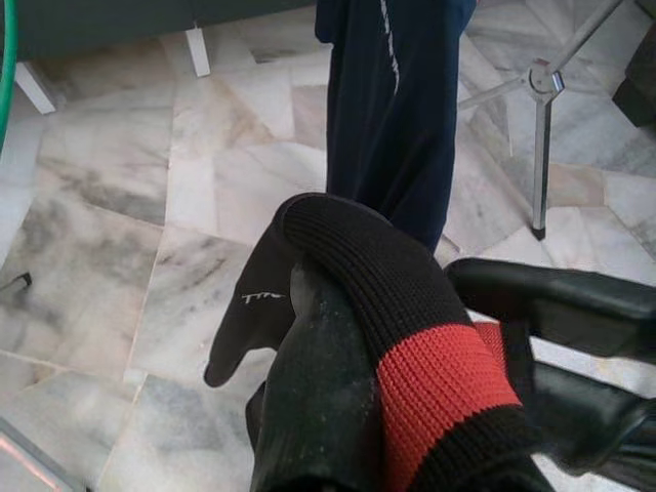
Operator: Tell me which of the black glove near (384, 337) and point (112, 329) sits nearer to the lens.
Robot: black glove near (384, 337)
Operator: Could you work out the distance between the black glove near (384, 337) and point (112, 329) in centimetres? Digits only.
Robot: 91.1
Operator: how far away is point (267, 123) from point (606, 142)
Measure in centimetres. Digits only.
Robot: 94.5
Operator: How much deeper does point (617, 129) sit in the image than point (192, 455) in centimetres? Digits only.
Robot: 41.2
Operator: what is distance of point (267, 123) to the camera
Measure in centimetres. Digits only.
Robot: 109.7
